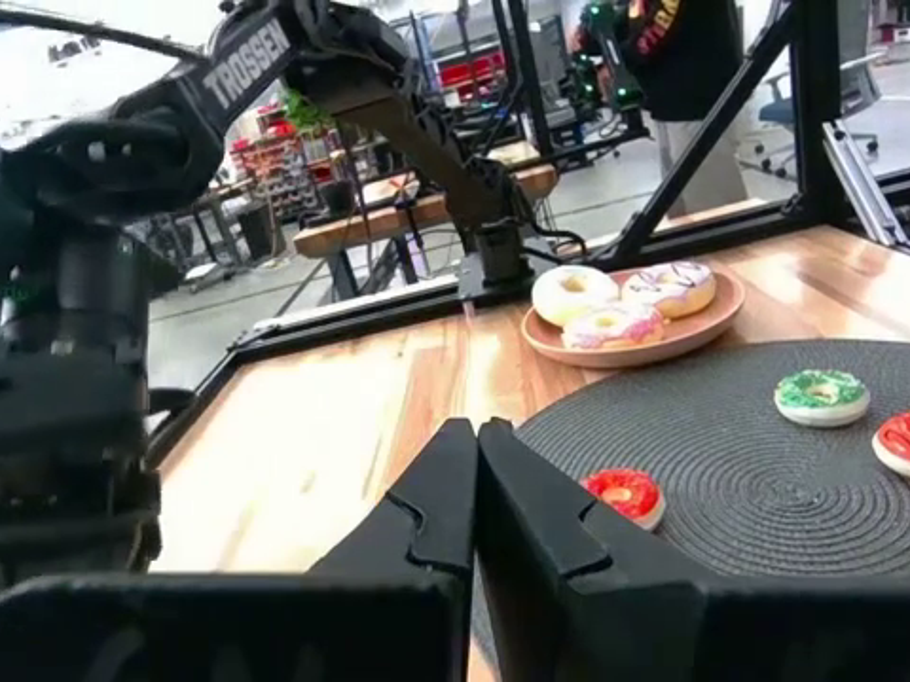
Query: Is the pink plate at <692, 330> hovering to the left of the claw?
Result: No
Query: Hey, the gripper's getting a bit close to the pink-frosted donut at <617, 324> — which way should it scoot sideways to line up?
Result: right
